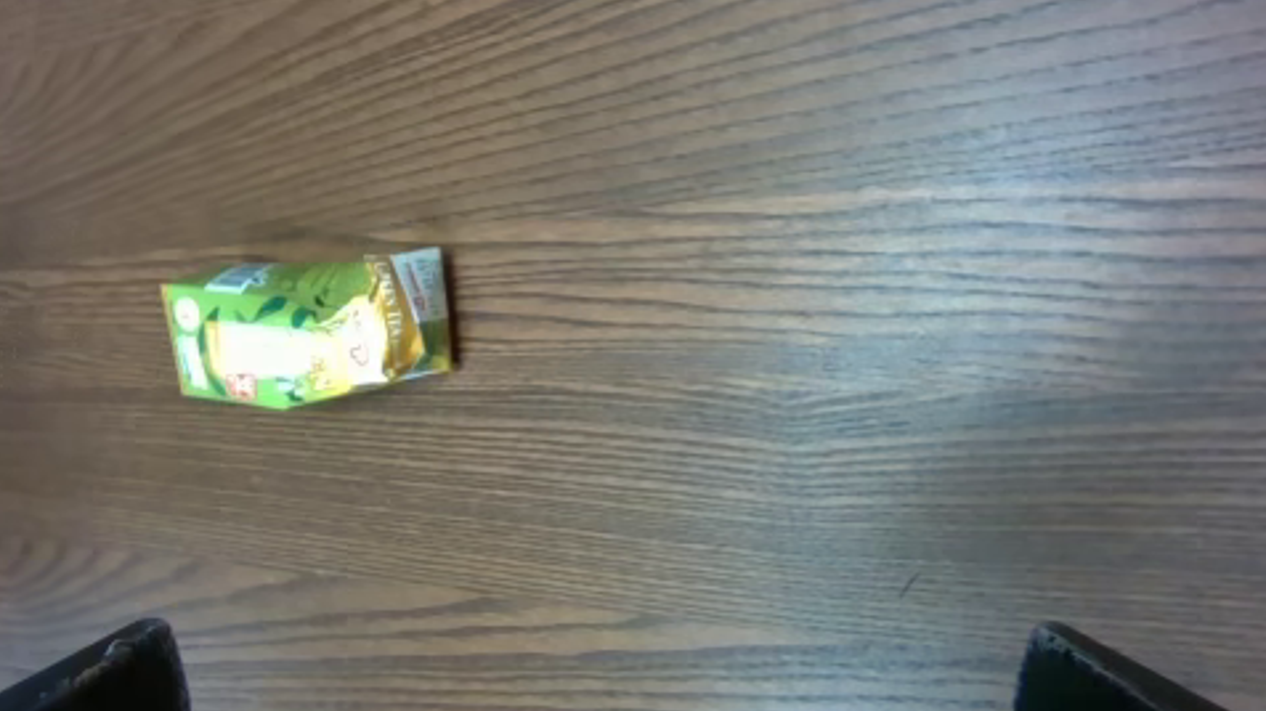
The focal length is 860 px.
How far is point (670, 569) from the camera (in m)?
0.341
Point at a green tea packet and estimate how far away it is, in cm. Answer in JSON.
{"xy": [311, 332], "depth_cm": 35.4}
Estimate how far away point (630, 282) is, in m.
0.347
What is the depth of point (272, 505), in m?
0.429
